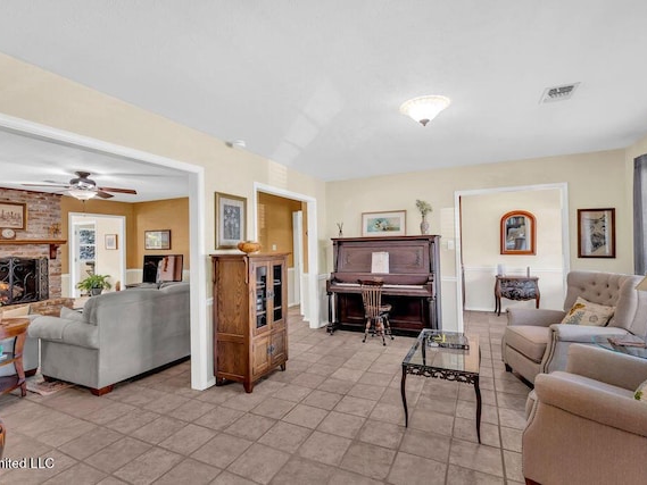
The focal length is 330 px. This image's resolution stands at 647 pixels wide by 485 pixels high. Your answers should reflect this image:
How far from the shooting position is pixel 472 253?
6.64 metres

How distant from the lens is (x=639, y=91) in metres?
2.57

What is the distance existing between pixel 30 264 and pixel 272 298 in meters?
5.26

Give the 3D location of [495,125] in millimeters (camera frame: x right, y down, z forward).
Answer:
(1661, -1136, 3259)

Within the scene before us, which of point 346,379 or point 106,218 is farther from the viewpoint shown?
point 106,218

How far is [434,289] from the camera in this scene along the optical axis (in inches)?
185

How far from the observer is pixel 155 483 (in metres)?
1.89

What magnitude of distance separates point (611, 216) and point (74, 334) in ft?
20.2

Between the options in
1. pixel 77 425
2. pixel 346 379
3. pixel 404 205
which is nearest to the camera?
pixel 77 425

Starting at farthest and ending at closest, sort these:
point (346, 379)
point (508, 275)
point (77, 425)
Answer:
1. point (508, 275)
2. point (346, 379)
3. point (77, 425)

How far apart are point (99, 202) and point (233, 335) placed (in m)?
5.71

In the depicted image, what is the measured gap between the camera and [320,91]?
2444mm

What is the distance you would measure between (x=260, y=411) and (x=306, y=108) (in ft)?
8.34

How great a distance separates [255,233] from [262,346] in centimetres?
138

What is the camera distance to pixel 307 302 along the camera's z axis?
617 centimetres

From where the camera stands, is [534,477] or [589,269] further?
[589,269]

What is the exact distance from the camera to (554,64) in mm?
2149

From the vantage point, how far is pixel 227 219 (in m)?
3.55

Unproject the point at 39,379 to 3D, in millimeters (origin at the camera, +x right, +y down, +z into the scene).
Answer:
(-2988, 1445, 3413)

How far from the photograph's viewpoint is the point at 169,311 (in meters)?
3.74

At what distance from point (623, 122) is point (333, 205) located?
379 cm

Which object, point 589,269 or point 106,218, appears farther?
point 106,218

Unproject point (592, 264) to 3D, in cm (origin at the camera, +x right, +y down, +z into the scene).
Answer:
(342, 28, 430)
